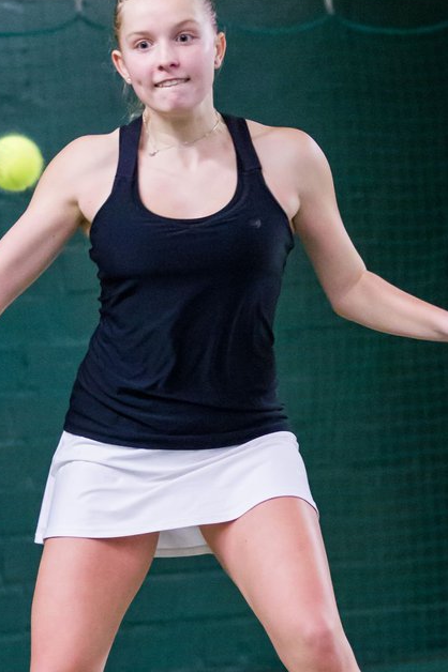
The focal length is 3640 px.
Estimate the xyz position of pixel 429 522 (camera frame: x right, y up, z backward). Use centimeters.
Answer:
(64, -58, -1131)

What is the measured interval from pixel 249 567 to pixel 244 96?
5.51 m

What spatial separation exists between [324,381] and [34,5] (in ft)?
4.75

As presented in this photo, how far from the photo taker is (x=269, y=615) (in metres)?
5.70

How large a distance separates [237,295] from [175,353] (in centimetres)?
14

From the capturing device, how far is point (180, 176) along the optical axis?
5904 mm

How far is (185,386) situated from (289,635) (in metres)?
0.44

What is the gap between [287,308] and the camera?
36.7ft

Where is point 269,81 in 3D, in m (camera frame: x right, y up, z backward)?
(0.14, 0.78, -11.20)

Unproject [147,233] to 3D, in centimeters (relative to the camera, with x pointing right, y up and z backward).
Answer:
(-12, 16, -573)

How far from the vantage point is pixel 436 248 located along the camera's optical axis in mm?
11344

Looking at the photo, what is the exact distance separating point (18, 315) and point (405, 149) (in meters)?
1.42

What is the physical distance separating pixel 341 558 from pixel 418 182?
47.6 inches

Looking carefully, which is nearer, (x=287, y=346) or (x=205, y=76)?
(x=205, y=76)

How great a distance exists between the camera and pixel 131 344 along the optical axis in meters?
5.81

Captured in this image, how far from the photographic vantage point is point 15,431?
10.7 metres

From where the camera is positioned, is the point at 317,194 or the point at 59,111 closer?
the point at 317,194

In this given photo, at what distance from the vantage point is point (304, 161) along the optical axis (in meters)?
6.00

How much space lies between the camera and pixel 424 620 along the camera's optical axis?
36.7ft

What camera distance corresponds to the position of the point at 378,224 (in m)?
11.3

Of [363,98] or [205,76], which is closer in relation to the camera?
[205,76]
